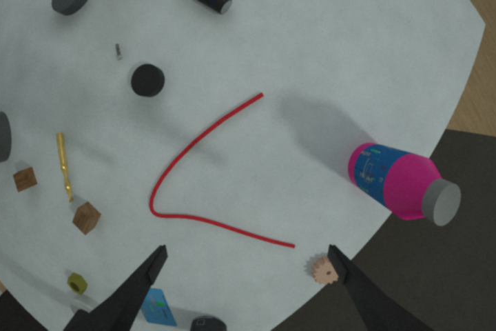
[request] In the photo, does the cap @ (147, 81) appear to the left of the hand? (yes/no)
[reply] yes
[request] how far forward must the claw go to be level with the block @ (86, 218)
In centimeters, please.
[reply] approximately 7.6 centimeters
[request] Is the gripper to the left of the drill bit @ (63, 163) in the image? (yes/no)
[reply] no
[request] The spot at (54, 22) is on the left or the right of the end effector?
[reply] left
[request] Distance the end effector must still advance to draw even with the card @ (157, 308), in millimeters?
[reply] approximately 99 millimeters
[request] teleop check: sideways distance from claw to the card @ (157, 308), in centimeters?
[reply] left: 13.7 centimeters
